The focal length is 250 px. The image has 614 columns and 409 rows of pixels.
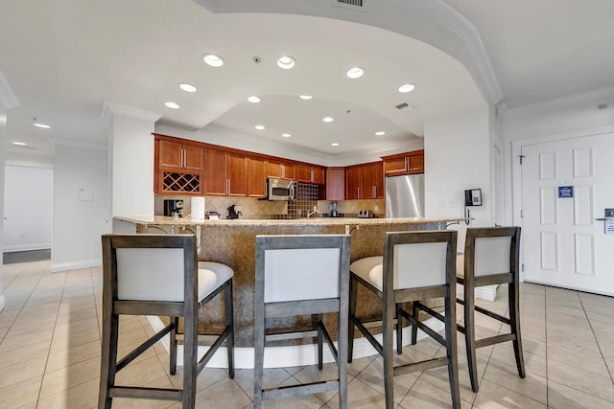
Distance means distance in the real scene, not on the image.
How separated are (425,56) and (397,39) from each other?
0.34 metres

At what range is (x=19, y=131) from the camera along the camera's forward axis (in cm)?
427

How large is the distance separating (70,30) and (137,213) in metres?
1.99

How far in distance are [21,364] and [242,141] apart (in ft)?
12.5

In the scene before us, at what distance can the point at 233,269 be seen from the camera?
176cm

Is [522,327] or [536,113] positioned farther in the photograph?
[536,113]

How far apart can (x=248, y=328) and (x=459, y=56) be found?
2.65 metres

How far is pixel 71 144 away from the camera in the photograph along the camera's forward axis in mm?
4742

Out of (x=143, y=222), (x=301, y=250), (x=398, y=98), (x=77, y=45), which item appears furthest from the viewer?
(x=398, y=98)

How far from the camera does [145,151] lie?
130 inches

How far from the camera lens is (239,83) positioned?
2.51 m

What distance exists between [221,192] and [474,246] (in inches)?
142

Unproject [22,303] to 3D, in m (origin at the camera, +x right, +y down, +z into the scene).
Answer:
(-3.33, 1.16, 2.97)

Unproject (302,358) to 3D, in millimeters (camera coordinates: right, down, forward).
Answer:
(-30, 1078, 1773)

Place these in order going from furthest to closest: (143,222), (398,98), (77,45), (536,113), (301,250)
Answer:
1. (536,113)
2. (398,98)
3. (77,45)
4. (143,222)
5. (301,250)

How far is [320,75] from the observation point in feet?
7.58

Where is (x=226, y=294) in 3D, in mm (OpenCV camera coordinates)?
(-508, 572, 1611)

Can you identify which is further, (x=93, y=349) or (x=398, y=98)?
(x=398, y=98)

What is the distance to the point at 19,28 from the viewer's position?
1826mm

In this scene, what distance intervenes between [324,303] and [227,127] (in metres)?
3.82

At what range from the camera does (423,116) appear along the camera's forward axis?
3236 mm

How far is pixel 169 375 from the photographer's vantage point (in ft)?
5.48
